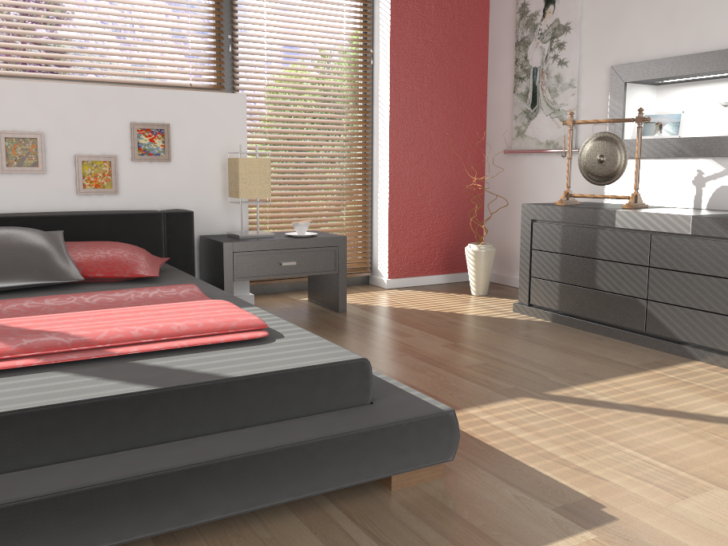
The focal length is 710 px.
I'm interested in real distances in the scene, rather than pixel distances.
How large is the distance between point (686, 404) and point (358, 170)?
2.77 metres

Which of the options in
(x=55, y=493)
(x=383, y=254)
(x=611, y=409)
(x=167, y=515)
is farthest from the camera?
(x=383, y=254)

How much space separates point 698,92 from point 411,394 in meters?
2.80

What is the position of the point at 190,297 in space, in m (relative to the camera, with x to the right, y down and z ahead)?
(-0.62, 0.09, 2.52)

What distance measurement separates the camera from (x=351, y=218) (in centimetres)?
470

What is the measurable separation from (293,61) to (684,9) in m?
2.22

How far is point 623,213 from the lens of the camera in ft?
10.7

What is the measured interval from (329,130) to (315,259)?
1.17m

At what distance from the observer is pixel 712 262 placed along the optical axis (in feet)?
9.49

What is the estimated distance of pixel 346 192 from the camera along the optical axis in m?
4.65

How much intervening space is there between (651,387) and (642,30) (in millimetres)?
2118

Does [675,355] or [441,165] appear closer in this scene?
[675,355]

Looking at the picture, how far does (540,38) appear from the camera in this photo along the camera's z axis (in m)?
4.39

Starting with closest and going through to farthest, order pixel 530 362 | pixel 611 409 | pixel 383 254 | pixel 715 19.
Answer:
pixel 611 409, pixel 530 362, pixel 715 19, pixel 383 254

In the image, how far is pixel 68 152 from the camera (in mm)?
3535

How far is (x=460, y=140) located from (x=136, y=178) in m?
2.20

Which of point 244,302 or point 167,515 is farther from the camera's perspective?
point 244,302

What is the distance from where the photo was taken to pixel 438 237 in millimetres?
4849

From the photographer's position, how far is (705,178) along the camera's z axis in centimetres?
350

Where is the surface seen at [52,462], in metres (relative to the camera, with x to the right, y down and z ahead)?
(-0.65, 0.40, 1.49)

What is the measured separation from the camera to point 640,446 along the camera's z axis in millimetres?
2057

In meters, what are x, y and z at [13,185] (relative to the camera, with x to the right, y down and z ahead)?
(-1.70, -0.42, 3.43)

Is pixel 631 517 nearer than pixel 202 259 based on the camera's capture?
Yes
